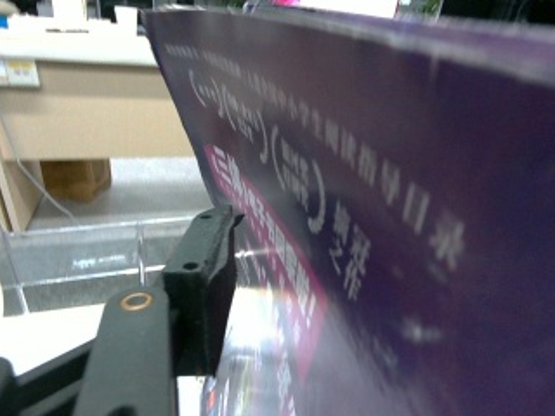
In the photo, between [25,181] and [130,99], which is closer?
[130,99]

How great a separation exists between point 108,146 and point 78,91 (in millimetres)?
216

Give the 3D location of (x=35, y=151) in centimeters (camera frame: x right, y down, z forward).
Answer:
(-87.3, -20.4, 135.7)

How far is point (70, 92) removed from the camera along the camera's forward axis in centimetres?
128.3

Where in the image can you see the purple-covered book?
(436, 215)

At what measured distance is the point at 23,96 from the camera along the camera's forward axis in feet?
4.111

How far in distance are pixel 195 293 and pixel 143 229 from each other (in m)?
0.185

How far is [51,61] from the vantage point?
122.1 cm

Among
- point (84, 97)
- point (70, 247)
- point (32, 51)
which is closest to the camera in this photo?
point (70, 247)

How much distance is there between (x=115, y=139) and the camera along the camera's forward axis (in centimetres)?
140.8

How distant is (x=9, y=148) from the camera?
1328 mm

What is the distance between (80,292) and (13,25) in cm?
144.6

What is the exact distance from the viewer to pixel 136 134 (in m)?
1.420

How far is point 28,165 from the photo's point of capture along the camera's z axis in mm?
1543

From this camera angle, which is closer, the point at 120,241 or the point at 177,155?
the point at 120,241

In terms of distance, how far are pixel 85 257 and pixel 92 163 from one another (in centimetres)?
167.7

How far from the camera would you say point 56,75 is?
1.246 metres

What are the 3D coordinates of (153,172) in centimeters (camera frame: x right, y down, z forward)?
(-70.5, -20.2, 214.7)
